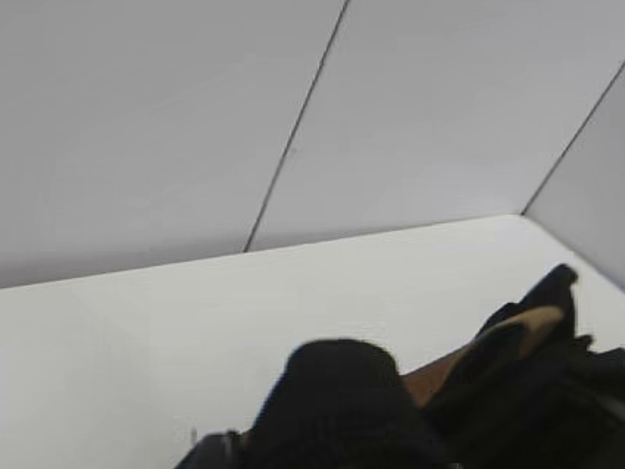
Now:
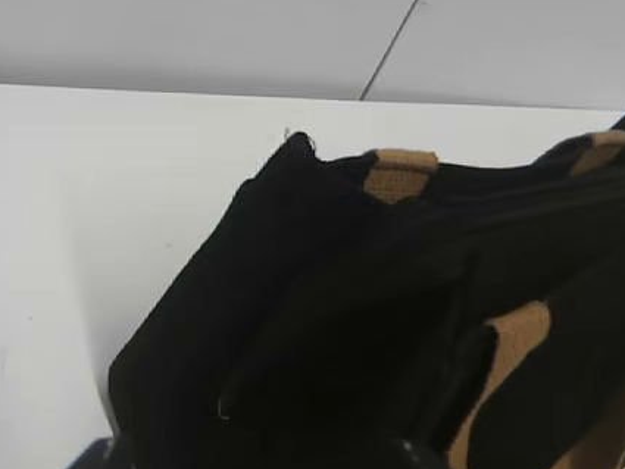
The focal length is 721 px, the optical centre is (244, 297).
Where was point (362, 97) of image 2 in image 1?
[248, 246]
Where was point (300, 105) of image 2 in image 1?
[186, 269]
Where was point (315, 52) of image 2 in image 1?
[193, 213]
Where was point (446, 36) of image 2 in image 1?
[322, 176]
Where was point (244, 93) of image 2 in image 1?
[124, 265]
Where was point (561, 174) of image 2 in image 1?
[506, 373]
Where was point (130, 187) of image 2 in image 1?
[5, 418]
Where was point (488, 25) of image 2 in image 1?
[361, 161]
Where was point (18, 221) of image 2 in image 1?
out of view
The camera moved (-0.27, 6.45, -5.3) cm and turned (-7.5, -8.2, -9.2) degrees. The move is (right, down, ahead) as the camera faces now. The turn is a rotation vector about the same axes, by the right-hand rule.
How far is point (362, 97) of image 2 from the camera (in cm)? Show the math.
Match in image 1: (248, 246)
Lens distortion: small
Corrected for the turn = (248, 246) rotated by (7.5, 8.2, 9.2) degrees = (369, 159)
Shift in y = 159 - 97 = 62 px
Pixels from centre = 159 - 297 = -138 px
Depth = (focal length * move down - pixels from centre * move ahead) / shift = (721 * 6.45 - (-138) * (-5.3)) / 62 = (4650.45 - 731.4) / 62 = 3919.05 / 62 = 63.2 cm
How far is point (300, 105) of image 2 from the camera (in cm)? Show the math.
Match in image 1: (186, 269)
Lens distortion: small
Corrected for the turn = (186, 269) rotated by (7.5, 8.2, 9.2) degrees = (302, 173)
Shift in y = 173 - 105 = 68 px
Pixels from centre = 173 - 297 = -124 px
Depth = (focal length * move down - pixels from centre * move ahead) / shift = (721 * 6.45 - (-124) * (-5.3)) / 68 = (4650.45 - 657.2) / 68 = 3993.25 / 68 = 58.7 cm
